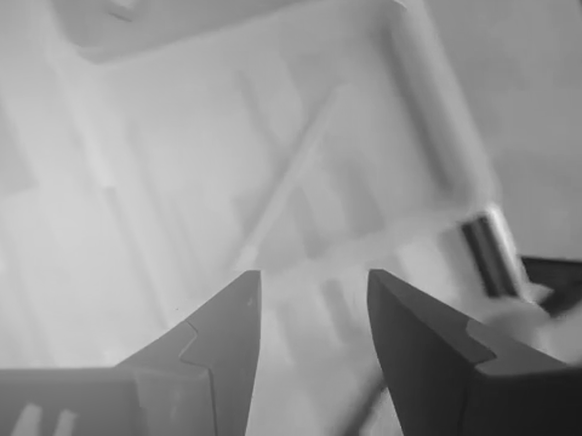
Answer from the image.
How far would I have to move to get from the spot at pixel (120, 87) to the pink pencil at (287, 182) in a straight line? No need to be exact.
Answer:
Around 15 cm.
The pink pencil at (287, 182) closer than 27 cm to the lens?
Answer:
Nope.
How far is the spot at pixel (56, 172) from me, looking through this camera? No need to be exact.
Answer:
30 cm, roughly.
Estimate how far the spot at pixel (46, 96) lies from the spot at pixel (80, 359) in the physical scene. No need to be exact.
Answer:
21 cm
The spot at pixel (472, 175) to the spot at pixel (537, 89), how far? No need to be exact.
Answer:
137 cm or so.
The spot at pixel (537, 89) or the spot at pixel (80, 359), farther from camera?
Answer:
The spot at pixel (537, 89) is further away.
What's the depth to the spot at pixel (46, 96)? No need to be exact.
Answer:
It's about 31 cm away.
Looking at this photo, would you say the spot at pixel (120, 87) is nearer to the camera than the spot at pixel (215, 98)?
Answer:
Yep.
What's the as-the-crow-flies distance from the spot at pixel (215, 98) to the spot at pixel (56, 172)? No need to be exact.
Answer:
Best guess: 14 cm.
